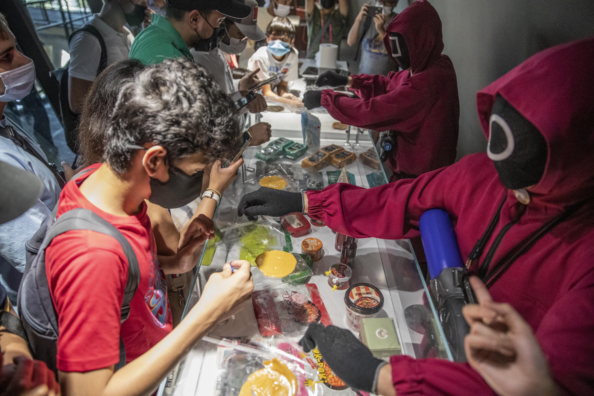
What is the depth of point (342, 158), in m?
2.81
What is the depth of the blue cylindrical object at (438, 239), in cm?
139.3
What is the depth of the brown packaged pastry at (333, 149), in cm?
289.3
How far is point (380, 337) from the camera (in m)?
1.39
